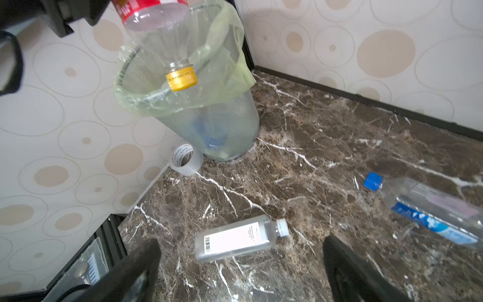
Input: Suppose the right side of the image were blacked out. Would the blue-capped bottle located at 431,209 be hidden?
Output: Yes.
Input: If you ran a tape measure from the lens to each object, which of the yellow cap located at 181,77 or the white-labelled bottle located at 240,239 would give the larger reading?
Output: The white-labelled bottle.
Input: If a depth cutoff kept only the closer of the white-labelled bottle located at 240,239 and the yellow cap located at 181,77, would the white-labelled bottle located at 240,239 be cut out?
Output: Yes.
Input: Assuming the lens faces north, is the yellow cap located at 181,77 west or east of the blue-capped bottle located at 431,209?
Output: West.
